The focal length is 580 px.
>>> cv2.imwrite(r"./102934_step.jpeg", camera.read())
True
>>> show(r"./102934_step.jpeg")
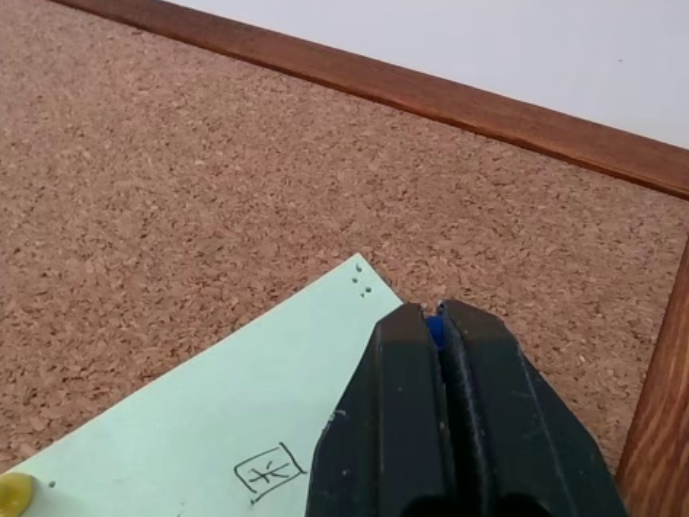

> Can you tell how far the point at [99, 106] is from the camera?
Roughly 17.1 centimeters
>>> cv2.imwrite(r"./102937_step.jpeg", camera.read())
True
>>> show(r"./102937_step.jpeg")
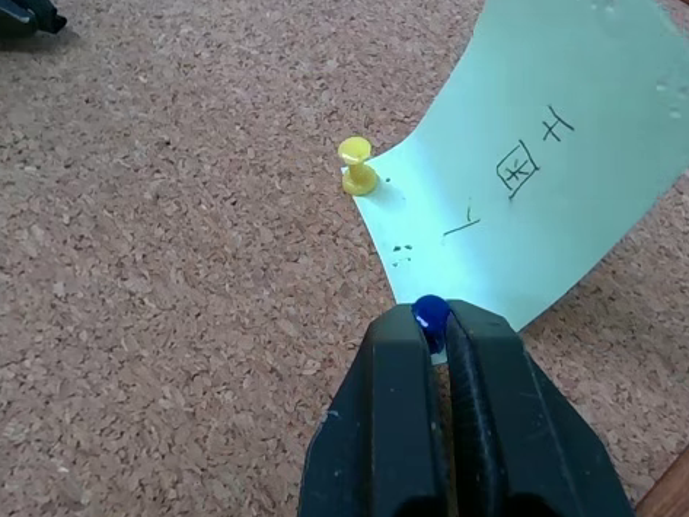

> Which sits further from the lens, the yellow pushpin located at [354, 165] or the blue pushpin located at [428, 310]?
The yellow pushpin
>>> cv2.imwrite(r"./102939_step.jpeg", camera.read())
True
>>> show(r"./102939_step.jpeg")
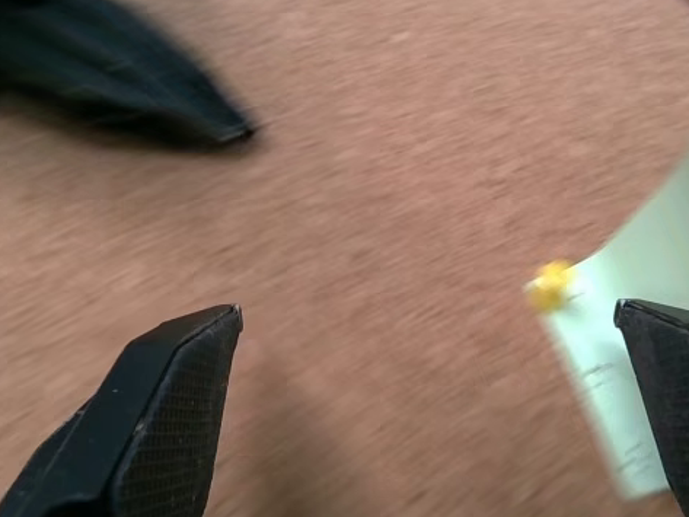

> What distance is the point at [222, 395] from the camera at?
Roughly 9.6 centimeters
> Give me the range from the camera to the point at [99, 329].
Roughly 12.8 centimeters
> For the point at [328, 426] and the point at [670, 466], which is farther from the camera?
The point at [328, 426]
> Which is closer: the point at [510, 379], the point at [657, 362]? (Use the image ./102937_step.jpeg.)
The point at [510, 379]
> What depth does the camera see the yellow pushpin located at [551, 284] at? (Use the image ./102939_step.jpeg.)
Roughly 12.2 centimeters
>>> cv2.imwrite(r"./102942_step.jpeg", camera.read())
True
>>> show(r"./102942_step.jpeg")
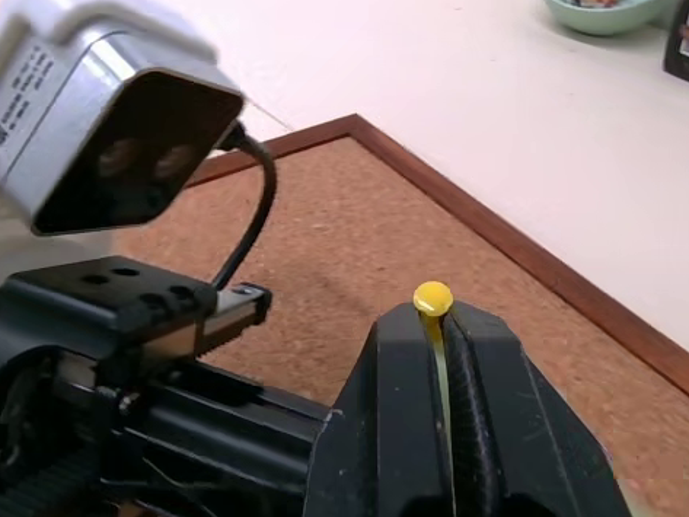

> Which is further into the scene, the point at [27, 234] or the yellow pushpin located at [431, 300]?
The point at [27, 234]
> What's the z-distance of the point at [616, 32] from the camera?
Roughly 51.1 centimeters
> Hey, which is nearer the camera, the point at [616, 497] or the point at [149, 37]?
The point at [616, 497]
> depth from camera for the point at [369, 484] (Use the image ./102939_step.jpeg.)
Roughly 10.9 centimeters
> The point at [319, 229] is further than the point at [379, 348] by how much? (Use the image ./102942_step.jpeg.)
Roughly 21.1 centimeters
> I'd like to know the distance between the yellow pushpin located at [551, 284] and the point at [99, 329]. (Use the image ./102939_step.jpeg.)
Roughly 9.9 centimeters
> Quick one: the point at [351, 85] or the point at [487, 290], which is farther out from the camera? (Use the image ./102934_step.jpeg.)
The point at [351, 85]
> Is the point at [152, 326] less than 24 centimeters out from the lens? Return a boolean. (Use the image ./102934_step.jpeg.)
True
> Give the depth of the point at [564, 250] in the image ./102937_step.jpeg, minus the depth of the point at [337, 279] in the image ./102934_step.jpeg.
-2.6 centimeters
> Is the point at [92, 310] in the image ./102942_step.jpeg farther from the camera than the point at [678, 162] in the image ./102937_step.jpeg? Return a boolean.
True
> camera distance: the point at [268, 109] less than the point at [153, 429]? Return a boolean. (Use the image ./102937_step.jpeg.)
False
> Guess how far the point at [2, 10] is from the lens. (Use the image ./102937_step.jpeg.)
Roughly 13.7 centimeters
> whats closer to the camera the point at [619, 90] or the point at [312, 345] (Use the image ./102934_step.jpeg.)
The point at [312, 345]
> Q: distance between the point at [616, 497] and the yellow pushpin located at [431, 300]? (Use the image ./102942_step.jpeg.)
Roughly 4.3 centimeters
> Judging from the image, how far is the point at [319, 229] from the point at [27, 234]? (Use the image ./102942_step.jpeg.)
Roughly 17.9 centimeters
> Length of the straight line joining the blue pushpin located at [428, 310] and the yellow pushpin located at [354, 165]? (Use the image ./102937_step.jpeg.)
Roughly 3.8 centimeters
